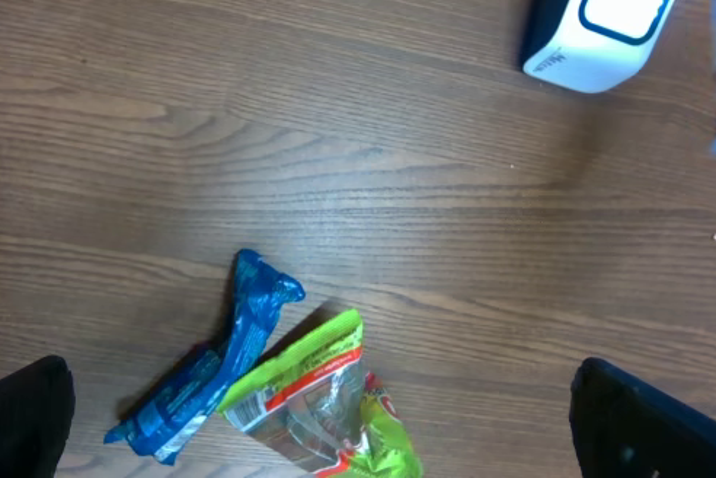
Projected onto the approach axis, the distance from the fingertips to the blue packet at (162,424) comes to 0.169 m.
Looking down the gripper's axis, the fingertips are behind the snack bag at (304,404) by 0.179 m.
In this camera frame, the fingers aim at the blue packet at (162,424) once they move down.
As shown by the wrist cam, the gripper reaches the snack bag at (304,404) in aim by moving down.
